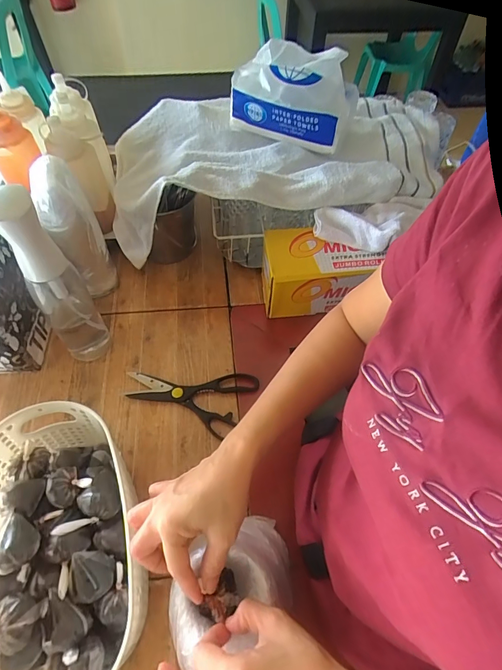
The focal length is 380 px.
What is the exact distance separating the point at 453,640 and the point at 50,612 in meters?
0.366

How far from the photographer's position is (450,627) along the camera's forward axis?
0.195m

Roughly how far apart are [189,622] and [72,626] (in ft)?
0.397

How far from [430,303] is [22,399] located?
0.574 meters

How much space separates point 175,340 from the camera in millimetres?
640

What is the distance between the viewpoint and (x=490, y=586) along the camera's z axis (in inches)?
7.28

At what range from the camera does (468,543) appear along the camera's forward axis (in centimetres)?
19.9

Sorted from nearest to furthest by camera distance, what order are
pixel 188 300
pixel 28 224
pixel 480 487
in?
pixel 480 487 → pixel 28 224 → pixel 188 300

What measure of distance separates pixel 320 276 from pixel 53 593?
510 mm

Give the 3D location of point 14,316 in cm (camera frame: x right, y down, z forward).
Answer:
(-33.1, -2.6, 52.7)

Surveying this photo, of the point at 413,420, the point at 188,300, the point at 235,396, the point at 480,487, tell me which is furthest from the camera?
the point at 188,300

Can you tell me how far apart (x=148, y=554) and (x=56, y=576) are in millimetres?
127

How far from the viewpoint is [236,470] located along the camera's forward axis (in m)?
0.332

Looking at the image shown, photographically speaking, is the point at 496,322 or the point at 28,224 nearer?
the point at 496,322

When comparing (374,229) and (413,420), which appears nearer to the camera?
(413,420)

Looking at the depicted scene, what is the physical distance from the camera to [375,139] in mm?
704

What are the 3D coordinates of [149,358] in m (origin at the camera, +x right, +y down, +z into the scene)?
(-0.166, 0.039, 0.615)

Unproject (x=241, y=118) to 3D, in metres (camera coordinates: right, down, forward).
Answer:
(-0.018, -0.391, 0.680)

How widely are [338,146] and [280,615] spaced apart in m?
0.668

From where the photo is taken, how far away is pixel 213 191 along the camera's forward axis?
1.943 feet

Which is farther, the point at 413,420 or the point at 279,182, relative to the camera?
the point at 279,182

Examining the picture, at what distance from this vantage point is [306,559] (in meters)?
0.391

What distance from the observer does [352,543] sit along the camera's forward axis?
0.300 metres
